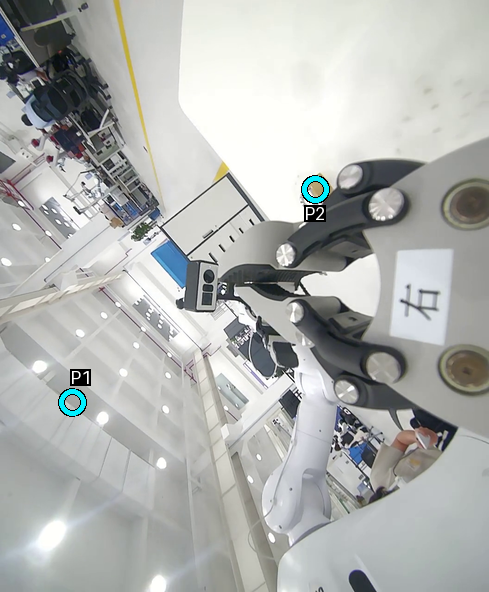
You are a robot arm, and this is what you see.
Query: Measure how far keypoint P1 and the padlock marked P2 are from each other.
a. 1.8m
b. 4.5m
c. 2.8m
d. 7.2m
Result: b
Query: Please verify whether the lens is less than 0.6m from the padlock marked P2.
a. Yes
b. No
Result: a
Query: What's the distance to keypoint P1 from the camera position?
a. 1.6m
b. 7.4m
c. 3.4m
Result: c
